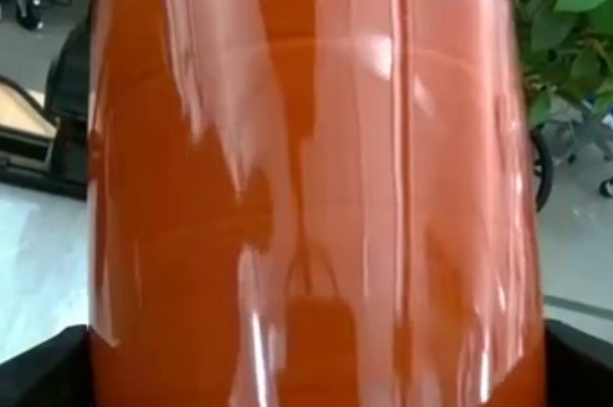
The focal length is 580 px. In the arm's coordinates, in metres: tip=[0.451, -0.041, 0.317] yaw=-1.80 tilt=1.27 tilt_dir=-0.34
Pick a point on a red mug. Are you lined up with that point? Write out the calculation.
Red mug: pixel (320, 229)
Spot straight below the gripper: (304, 346)
Offset right in the picture ~ -0.015 m (measured parallel to the ground, though from here the point appears right of the landing spot)
Offset up in the picture ~ -0.015 m (measured parallel to the ground, though from here the point appears above the landing spot)
Picture right, in the arm's axes = (cos(yaw), sin(yaw)) = (cos(-1.80), sin(-1.80)) = (-0.227, -0.974)
Picture up, in the arm's axes = (-sin(yaw), cos(yaw)) = (0.974, -0.227)
Move = offset right * picture right + offset up * picture up = -0.015 * (-0.227, -0.974) + (-0.015) * (0.974, -0.227) = (-0.011, 0.018) m
Goal = tip + move = (0.451, -0.041) + (-0.011, 0.018) = (0.440, -0.023) m
Distance to move = sqrt((-0.011)**2 + 0.018**2) = 0.021 m
Lined up (within 0.02 m)? 0.021 >= 0.02, so no
